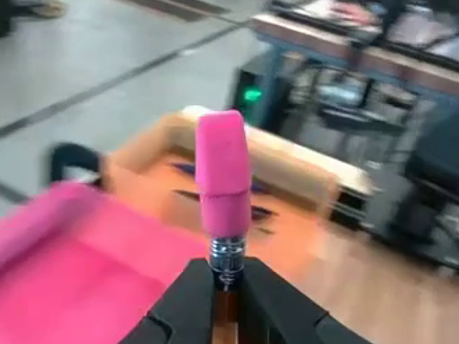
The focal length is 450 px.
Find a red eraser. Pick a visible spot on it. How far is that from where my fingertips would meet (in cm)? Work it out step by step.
Where the fingertips would meet: at (227, 282), depth ~ 11.0 cm
Red eraser: at (221, 142), depth ~ 9.2 cm
Forward = object depth - fingertip depth = 9.2 - 11.0 = -1.8 cm
Right of the fingertips ~ -0.3 cm
Down from the fingertips ~ -3.2 cm
Total distance = sqrt(forward**2 + right**2 + down**2) = sqrt((-1.8)**2 + (-0.3)**2 + (-3.2)**2) = 3.7 cm
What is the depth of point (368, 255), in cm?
56.9
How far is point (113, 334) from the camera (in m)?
0.41
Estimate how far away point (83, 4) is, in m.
4.41
